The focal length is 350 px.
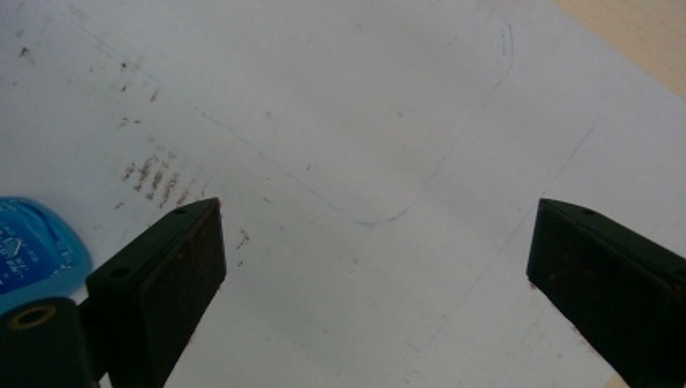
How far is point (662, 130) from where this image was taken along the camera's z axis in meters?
0.227

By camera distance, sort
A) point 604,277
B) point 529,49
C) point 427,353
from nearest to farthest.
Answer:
point 604,277
point 529,49
point 427,353

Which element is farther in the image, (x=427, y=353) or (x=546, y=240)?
(x=427, y=353)

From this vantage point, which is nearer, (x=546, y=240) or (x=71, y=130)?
(x=546, y=240)

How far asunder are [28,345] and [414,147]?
0.713ft

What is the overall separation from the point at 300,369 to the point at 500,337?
146mm

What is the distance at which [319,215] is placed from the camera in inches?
9.75

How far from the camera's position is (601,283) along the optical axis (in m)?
0.072

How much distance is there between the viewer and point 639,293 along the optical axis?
6.3cm

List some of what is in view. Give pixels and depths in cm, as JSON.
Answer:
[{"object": "bottle", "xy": [33, 246], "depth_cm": 23.5}]

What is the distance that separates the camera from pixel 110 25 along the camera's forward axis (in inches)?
9.82

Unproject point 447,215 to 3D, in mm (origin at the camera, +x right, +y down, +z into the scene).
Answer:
(72, 15, 241)

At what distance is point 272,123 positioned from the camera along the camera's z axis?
245mm

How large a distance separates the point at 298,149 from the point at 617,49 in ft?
0.716

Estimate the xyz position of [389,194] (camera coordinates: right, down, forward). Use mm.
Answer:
(32, 1, 243)

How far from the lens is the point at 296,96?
24.2cm

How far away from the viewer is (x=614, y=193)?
0.763ft

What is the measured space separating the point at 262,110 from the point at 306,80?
0.121ft
